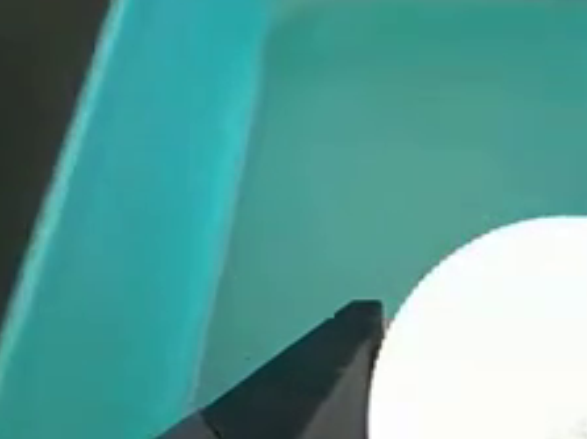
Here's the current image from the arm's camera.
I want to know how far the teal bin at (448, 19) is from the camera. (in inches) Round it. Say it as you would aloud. nine inches
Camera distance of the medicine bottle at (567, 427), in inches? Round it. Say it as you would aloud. three inches
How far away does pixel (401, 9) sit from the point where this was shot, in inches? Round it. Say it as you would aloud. nine inches
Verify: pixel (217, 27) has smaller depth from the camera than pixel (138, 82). nope
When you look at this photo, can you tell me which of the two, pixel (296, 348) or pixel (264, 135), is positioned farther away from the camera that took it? pixel (264, 135)
